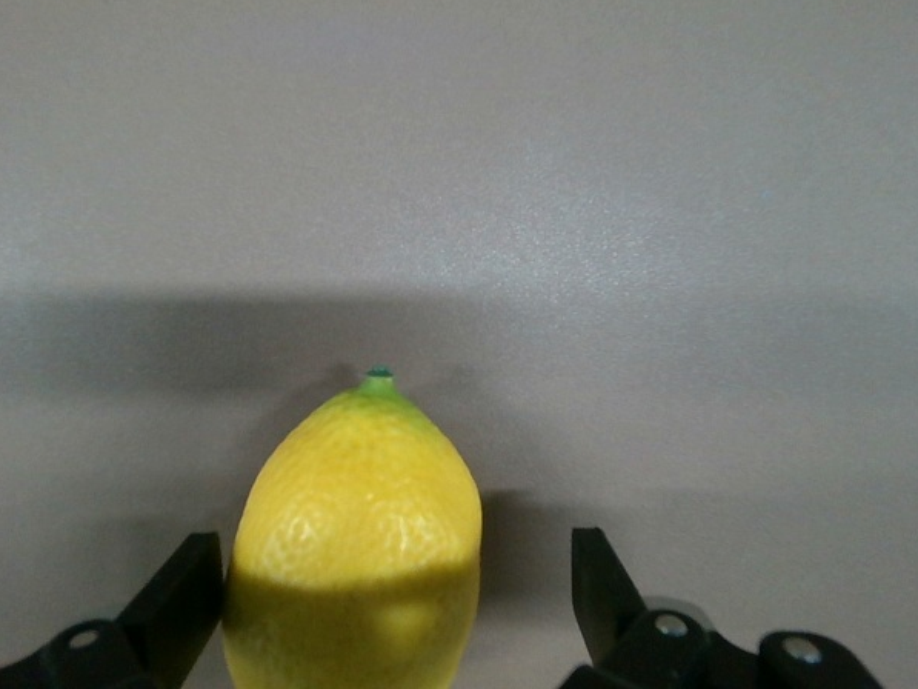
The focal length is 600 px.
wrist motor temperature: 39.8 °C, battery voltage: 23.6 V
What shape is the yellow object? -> Oval, narrowing to a tip
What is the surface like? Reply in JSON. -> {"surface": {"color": "grey", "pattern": "plain", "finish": "slightly shiny"}}
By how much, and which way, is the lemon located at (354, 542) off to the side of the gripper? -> The arm's lateral step to align the jaws with the lemon located at (354, 542) is 0.3 inches to the left.
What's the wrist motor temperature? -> 39.8 °C
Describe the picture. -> A yellow lemon with a green tip sits between two black gripper fingers against a plain grey surface.
